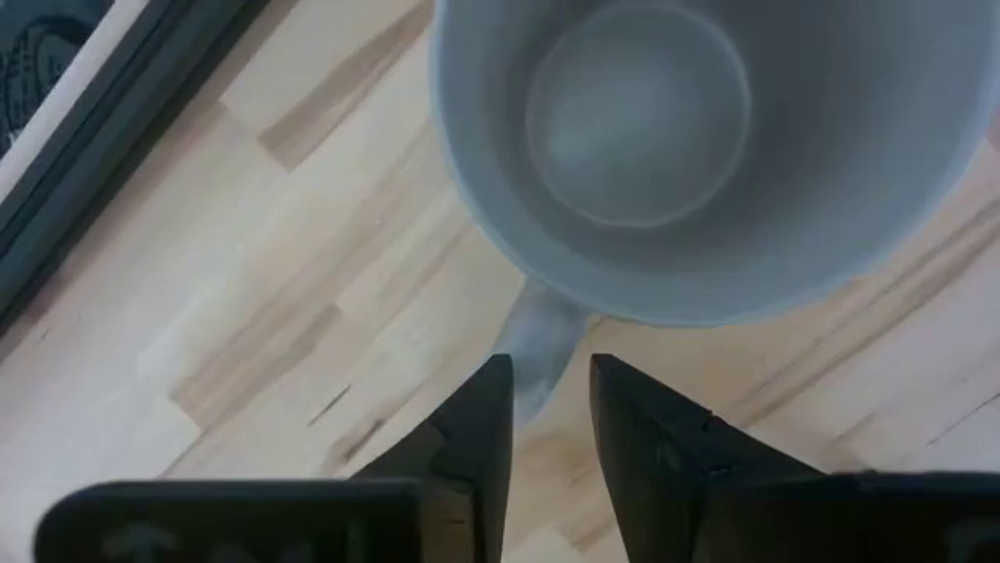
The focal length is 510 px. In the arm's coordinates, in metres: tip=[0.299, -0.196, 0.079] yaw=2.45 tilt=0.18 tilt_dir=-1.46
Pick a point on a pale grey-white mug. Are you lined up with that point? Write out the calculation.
Pale grey-white mug: at (705, 141)
Going straight down, the gripper lands at: (559, 278)
Error right in the picture: about 0.050 m
Error up in the picture: about 0.051 m
Picture right, in the arm's axes = (cos(yaw), sin(yaw)) = (cos(2.45), sin(2.45)) = (-0.770, 0.638)
Picture up, in the arm's axes = (-sin(yaw), cos(yaw)) = (-0.638, -0.770)
Move = error right * picture right + error up * picture up = 0.050 * (-0.770, 0.638) + 0.051 * (-0.638, -0.770) = (-0.071, -0.007) m
Target = tip + move = (0.299, -0.196) + (-0.071, -0.007) = (0.228, -0.203) m
Length of the move = sqrt((-0.071)^2 + (-0.007)^2) = 0.071 m
Lined up (within 0.02 m)? 0.071 >= 0.02, so no
